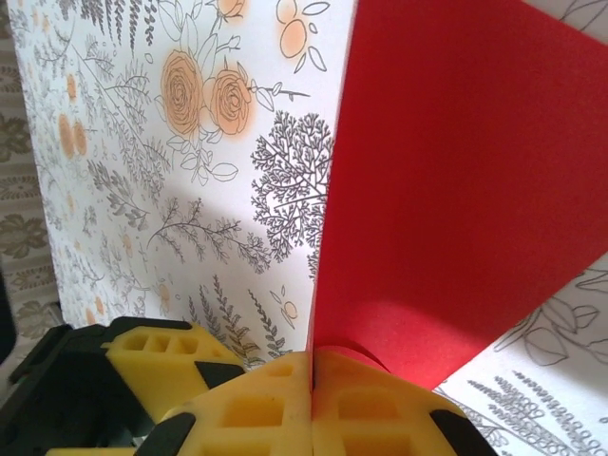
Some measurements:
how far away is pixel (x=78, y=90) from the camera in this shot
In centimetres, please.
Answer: The camera is 28.3 cm from pixel (x=78, y=90).
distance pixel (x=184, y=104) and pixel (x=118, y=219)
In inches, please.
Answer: roughly 5.5 in
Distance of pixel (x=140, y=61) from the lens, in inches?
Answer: I'd say 8.0 in.
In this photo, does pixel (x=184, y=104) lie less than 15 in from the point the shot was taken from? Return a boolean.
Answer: true
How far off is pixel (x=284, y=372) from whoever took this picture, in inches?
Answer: Around 3.1 in.
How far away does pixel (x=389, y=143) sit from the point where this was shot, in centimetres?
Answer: It's roughly 9.1 cm from the lens.
